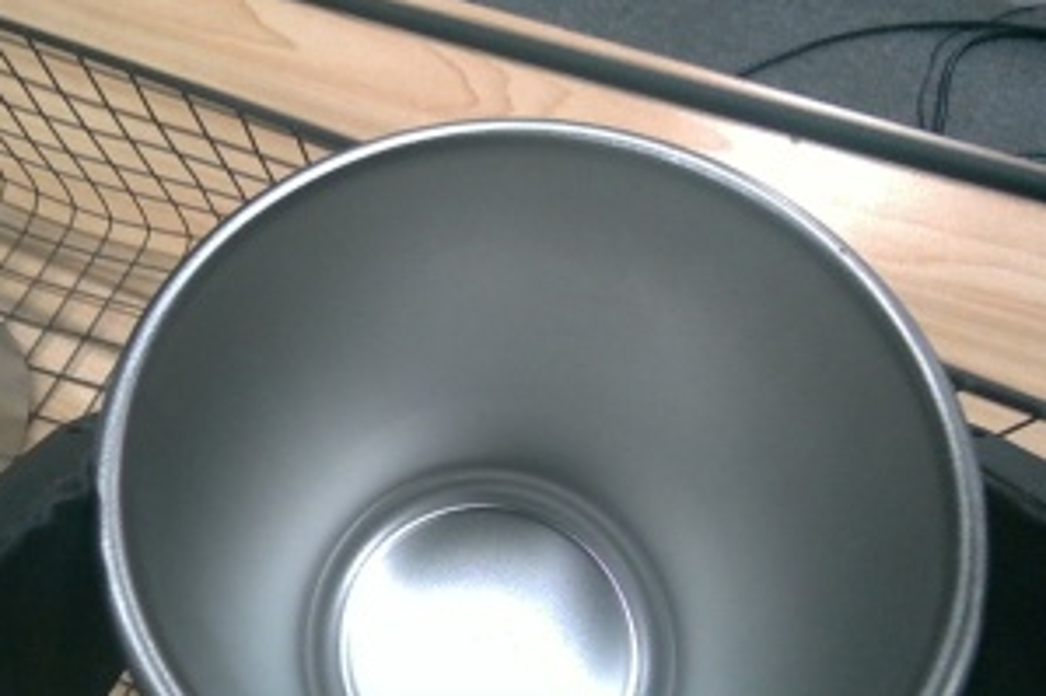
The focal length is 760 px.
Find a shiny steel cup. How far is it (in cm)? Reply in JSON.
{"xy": [540, 491], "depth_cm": 11.8}
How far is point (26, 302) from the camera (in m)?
0.223
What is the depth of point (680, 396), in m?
0.095
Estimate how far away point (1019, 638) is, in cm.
6.9
